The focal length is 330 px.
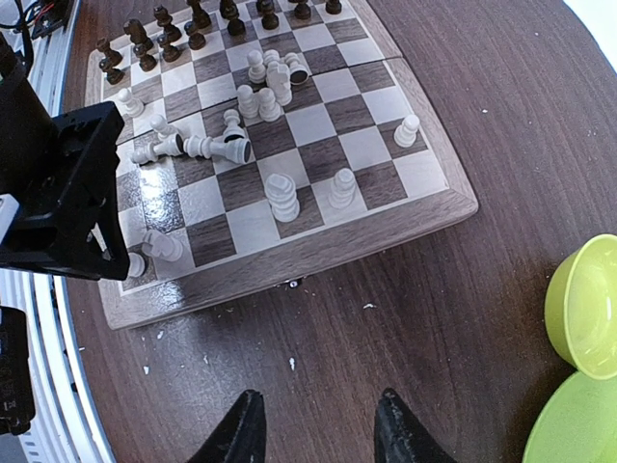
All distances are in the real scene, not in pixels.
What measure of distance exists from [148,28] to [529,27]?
44.3 centimetres

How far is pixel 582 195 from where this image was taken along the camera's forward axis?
0.808 ft

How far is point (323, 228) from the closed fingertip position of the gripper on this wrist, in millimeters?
136

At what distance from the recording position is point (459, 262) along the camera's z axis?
0.770ft

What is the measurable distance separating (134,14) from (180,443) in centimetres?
45.6

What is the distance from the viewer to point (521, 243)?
23.7 cm

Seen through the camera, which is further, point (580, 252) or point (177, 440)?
point (177, 440)

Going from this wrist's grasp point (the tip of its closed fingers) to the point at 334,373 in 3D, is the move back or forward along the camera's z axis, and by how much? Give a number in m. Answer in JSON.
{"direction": "forward", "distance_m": 0.127}

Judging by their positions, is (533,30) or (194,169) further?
(533,30)

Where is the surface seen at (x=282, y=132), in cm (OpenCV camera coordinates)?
(-2.2, -7.0, 23.1)

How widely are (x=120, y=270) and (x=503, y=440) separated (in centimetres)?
31.4

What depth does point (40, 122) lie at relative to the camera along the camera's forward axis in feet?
0.30

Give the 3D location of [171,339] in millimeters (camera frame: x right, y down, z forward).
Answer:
(-108, 83, 224)

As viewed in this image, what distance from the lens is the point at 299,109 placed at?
235 mm

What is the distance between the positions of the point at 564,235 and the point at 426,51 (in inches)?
8.65

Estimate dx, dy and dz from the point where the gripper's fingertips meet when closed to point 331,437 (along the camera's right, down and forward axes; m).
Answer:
(0.011, 0.098, 0.116)

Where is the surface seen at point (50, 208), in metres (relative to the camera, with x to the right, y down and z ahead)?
(-0.090, -0.007, 0.087)

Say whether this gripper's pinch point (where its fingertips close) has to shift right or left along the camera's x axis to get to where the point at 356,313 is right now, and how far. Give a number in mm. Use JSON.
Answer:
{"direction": "right", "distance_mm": 29}

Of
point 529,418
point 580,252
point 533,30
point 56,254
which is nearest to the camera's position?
point 56,254

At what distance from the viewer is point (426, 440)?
61mm

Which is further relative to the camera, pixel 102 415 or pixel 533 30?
pixel 533 30

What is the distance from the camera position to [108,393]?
0.21 metres

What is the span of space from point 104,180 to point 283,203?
0.10 meters

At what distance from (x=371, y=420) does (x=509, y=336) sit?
127mm

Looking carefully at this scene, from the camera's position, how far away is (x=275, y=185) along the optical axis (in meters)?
0.17

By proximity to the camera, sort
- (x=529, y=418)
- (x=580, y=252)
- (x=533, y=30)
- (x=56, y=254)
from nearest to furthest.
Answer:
(x=56, y=254) → (x=580, y=252) → (x=529, y=418) → (x=533, y=30)

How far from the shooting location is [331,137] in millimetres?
230
